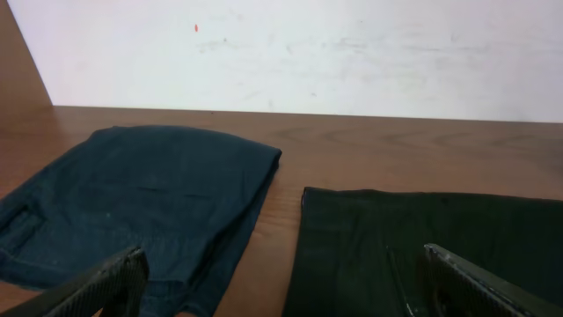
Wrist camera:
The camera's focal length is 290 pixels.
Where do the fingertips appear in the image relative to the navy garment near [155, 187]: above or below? below
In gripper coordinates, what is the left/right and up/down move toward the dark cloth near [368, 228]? 9.4 cm to the right / 13.7 cm down
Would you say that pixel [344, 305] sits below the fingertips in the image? yes
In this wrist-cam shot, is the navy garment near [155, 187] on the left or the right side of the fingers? left
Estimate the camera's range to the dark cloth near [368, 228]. 31.8 cm
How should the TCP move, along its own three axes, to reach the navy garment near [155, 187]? 14.4 cm to the left / 9.6 cm down / 19.9 cm forward
